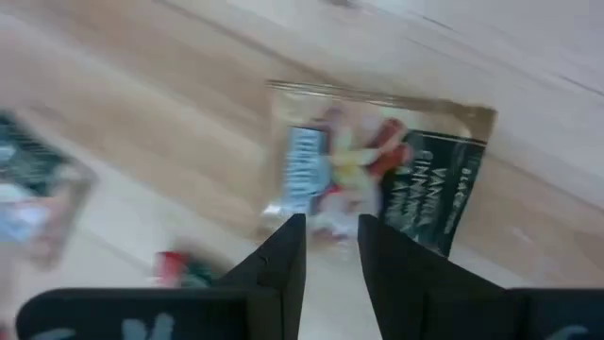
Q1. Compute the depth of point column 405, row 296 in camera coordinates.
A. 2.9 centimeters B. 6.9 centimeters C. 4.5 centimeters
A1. B. 6.9 centimeters

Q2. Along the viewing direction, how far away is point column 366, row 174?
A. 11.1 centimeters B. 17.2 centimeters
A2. A. 11.1 centimeters

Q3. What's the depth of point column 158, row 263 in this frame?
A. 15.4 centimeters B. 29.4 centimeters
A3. A. 15.4 centimeters

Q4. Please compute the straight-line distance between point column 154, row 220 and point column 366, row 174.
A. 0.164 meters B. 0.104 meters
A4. B. 0.104 meters

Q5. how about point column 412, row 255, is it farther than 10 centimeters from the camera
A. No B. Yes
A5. A. No

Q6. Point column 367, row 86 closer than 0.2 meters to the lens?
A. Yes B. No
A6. A. Yes

